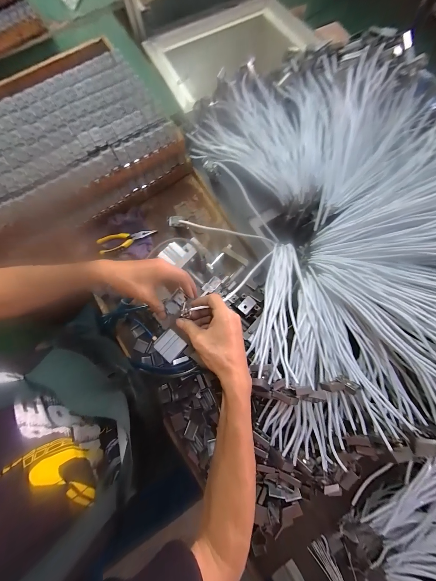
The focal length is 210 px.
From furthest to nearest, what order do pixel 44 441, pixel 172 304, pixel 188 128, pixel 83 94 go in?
pixel 188 128 > pixel 83 94 > pixel 172 304 > pixel 44 441

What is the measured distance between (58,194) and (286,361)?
556 mm

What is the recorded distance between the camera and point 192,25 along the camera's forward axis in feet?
2.502

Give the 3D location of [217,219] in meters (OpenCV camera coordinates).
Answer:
(-0.001, -0.189, 0.558)

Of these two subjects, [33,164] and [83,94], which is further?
[83,94]

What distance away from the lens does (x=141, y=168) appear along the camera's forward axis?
480 mm

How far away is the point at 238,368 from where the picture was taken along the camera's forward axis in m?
0.282

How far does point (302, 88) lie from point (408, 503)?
35.69 inches

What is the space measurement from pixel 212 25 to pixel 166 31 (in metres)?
0.170

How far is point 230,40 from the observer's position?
799 mm

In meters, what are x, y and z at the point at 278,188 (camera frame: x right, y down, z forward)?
(0.154, -0.262, 0.538)

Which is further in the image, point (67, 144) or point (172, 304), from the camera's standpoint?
point (67, 144)

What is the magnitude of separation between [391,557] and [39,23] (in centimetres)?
162.3

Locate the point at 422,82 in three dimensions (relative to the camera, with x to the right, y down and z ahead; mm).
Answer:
(458, -466, 469)

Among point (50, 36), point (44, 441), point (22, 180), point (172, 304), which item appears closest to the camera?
point (44, 441)

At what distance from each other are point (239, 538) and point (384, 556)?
0.393m

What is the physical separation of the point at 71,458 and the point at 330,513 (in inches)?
20.88

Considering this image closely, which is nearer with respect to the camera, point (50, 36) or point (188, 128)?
point (188, 128)

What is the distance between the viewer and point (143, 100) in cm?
45.5

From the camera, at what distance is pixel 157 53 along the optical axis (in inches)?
28.84

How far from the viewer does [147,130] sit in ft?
1.469

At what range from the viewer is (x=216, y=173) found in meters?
0.555

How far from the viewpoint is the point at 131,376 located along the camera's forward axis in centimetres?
39.6
